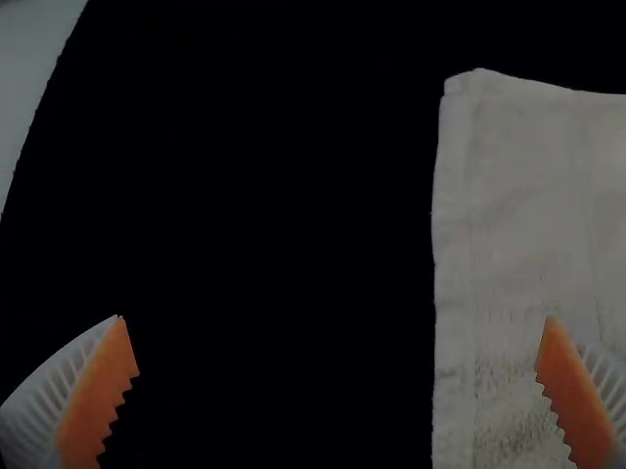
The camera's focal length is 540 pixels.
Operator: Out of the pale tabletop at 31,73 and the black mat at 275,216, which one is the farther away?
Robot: That would be the pale tabletop.
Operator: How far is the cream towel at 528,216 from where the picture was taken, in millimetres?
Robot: About 263 mm.
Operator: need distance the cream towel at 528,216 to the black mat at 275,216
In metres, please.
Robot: Somewhere around 0.131 m.
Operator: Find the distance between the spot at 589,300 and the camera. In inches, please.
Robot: 9.4 in or so.
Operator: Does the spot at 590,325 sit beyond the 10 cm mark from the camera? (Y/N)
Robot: Y
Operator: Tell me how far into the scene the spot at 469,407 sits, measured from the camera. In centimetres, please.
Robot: 22.0 cm or so.
